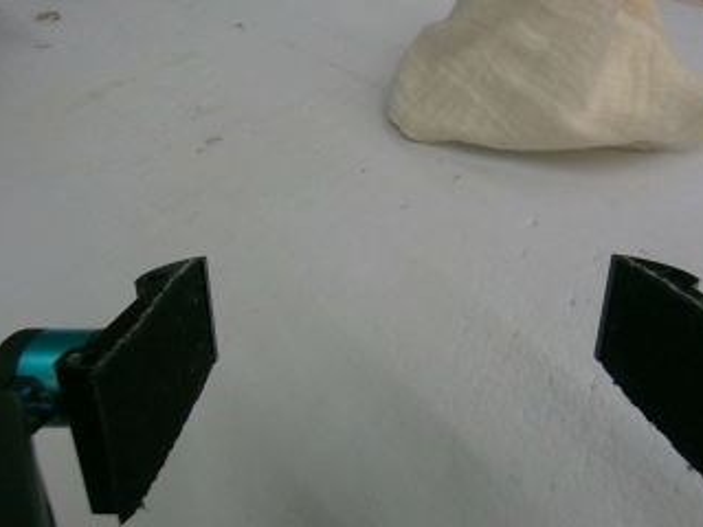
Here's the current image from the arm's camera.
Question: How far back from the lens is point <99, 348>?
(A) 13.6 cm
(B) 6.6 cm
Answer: (B)

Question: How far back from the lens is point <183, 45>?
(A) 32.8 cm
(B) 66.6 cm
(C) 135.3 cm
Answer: (A)

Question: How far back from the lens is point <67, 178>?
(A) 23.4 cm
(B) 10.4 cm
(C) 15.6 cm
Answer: (A)

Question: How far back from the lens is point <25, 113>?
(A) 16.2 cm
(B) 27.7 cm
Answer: (B)

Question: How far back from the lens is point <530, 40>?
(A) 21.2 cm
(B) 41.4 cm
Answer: (A)

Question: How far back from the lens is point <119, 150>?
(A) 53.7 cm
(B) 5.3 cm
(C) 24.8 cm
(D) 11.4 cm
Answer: (C)

